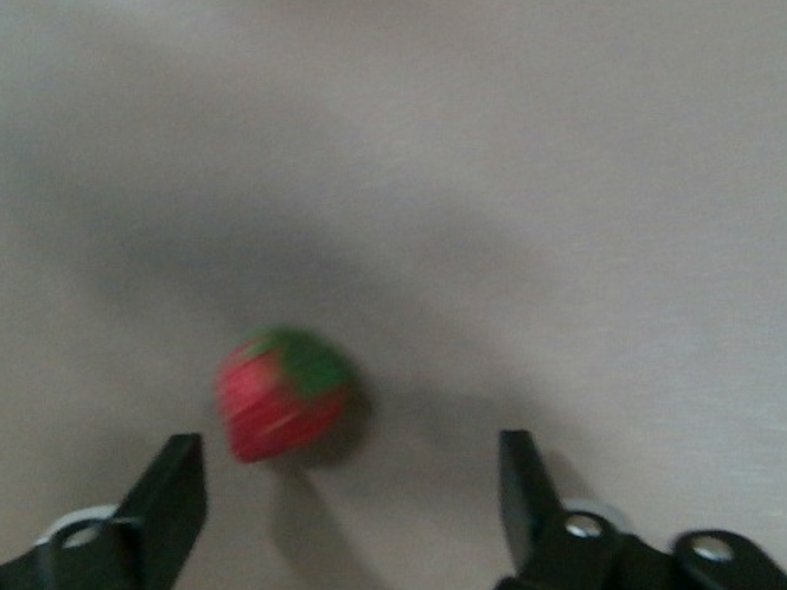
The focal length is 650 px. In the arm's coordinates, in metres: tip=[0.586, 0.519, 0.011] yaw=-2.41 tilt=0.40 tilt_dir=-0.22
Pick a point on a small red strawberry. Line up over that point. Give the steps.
Small red strawberry: pixel (283, 383)
Going straight down, the gripper lands at: (364, 453)
Error right in the image: about -0.017 m
Error up in the image: about 0.018 m
Image right, in the arm's axes = (cos(yaw), sin(yaw)) = (cos(-2.41), sin(-2.41)) = (-0.744, -0.668)
Image up, in the arm's axes = (-sin(yaw), cos(yaw)) = (0.668, -0.744)
Move = error right * image right + error up * image up = -0.017 * (-0.744, -0.668) + 0.018 * (0.668, -0.744) = (0.025, -0.002) m
Target = tip + move = (0.586, 0.519) + (0.025, -0.002) = (0.611, 0.517) m
Length of the move = sqrt(0.025^2 + (-0.002)^2) = 0.025 m
Lined up to begin with (within 0.02 m)? 0.025 >= 0.02, so no
